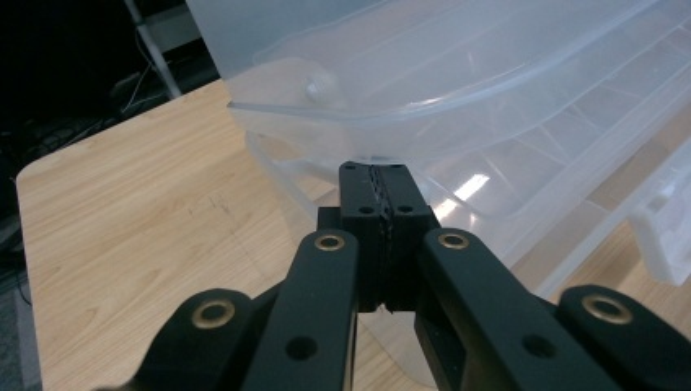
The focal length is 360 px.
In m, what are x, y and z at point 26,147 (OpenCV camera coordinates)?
(-1.276, -0.194, 1.404)

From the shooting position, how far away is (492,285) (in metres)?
0.06

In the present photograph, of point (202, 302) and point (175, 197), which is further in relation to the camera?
point (175, 197)

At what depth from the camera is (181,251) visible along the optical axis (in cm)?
29.3

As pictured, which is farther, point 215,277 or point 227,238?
point 227,238

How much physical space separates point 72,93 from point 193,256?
1607 mm

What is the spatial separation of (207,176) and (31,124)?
5.815 ft

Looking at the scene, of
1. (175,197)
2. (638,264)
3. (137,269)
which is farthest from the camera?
(175,197)

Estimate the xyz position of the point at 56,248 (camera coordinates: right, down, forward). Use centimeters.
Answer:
(-25.5, 4.6, 30.8)

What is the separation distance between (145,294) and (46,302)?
80 mm

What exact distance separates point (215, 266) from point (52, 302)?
12.8 cm

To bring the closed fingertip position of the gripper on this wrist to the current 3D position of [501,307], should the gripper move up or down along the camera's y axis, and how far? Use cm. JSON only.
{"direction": "down", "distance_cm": 1.7}

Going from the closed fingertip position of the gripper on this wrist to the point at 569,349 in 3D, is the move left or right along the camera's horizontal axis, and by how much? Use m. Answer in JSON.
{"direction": "right", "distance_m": 0.022}

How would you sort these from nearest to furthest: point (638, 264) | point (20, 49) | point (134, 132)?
point (638, 264) < point (134, 132) < point (20, 49)

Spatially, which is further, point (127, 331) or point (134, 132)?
point (134, 132)

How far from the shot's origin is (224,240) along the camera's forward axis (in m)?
0.30

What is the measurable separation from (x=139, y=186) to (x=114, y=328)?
0.15 meters

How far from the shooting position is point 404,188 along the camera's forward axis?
102mm

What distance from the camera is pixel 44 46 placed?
133.1 centimetres

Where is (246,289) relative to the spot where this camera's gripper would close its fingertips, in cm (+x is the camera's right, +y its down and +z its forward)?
(-8.4, 6.8, 15.3)

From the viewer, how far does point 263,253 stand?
28.4 centimetres

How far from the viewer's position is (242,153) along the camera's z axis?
14.44 inches

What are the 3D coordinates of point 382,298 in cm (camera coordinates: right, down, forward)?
(1.0, 2.7, 9.2)

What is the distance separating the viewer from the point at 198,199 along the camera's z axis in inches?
13.01

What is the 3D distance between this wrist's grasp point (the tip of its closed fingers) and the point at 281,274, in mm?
178

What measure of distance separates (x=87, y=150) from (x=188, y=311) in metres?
0.44

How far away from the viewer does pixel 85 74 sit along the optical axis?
4.672 feet
